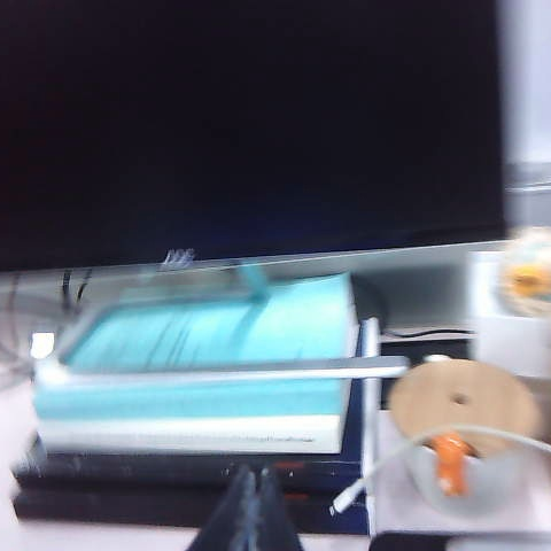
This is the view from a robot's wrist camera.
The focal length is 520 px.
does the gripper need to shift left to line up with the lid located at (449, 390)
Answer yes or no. No
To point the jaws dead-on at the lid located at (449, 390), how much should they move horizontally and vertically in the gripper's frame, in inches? right by 4.3; down by 7.9
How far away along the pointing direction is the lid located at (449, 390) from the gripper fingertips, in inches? 9.1
